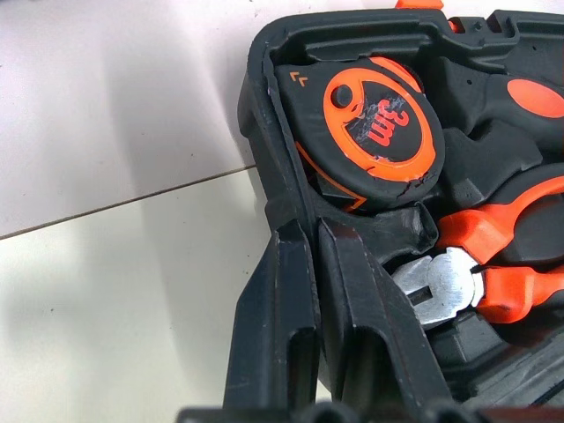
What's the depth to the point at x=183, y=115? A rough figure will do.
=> approx. 14 centimetres
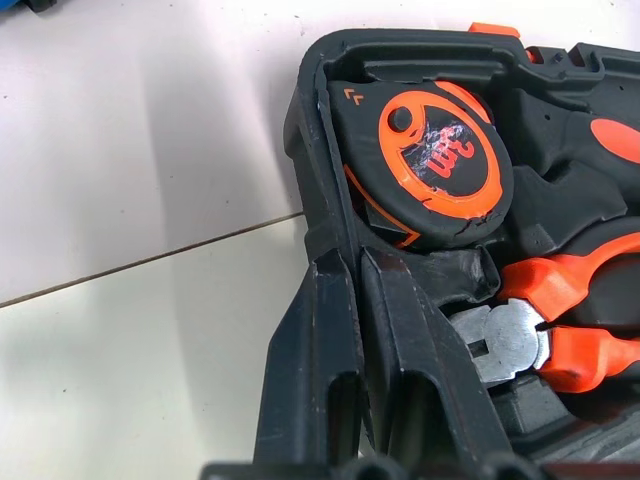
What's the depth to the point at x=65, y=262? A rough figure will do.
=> approx. 12 centimetres
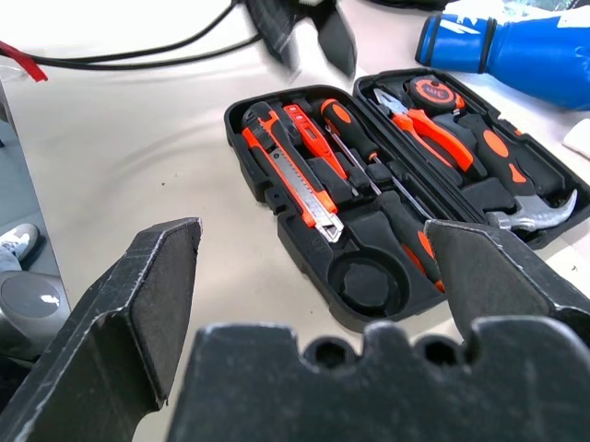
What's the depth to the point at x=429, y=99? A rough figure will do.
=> approx. 39 centimetres
